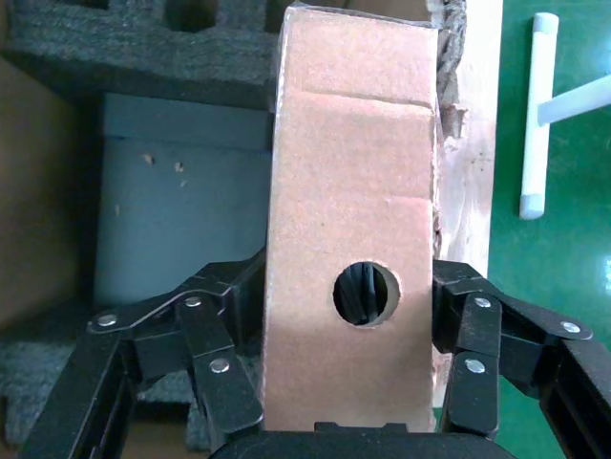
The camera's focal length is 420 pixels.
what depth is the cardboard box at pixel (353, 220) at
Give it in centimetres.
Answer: 12.4 cm
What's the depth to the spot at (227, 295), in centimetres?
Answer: 11.6 cm
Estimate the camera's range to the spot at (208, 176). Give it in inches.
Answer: 17.2 in
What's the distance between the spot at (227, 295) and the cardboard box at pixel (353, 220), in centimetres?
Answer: 4.2 cm
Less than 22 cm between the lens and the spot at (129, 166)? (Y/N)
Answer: N
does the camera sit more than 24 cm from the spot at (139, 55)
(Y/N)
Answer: Y
